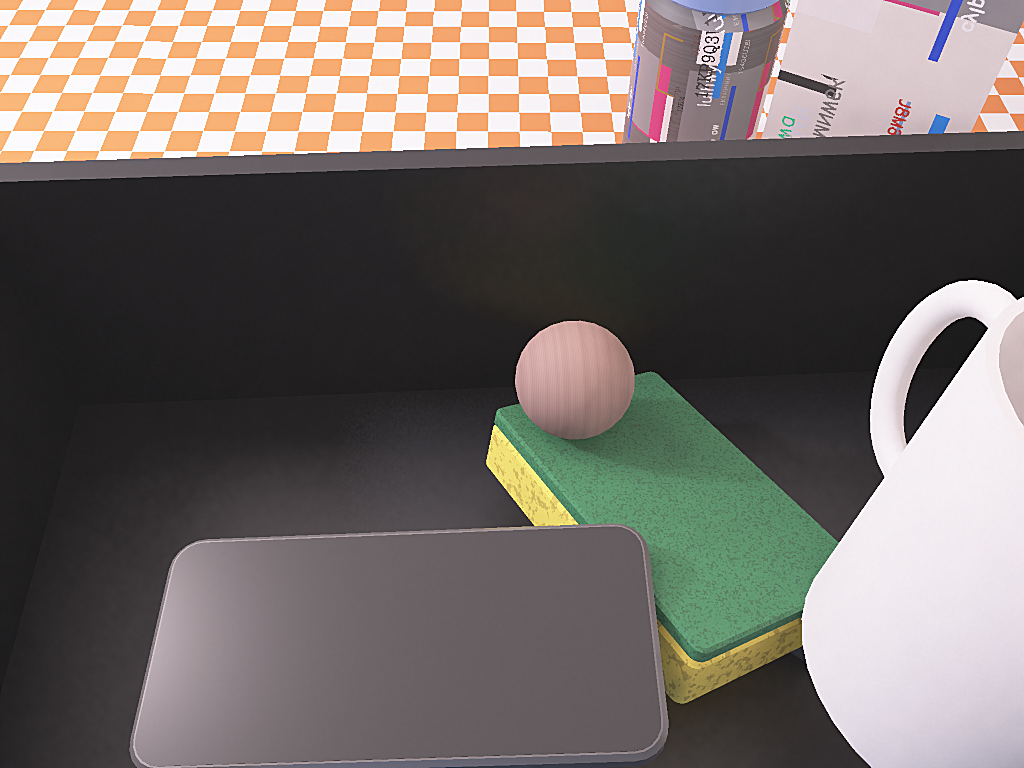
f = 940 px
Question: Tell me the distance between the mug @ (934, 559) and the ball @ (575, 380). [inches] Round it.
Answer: 5 inches

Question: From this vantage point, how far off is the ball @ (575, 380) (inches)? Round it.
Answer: 12 inches

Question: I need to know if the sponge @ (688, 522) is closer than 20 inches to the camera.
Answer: yep

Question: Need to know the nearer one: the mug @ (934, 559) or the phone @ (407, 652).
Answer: the mug

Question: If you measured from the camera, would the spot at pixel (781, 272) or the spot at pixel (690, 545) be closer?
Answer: the spot at pixel (690, 545)

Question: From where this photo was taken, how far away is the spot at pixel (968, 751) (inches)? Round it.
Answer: 9 inches

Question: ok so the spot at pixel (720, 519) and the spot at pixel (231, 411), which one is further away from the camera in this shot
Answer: the spot at pixel (231, 411)

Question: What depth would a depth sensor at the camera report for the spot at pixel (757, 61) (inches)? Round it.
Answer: 16 inches

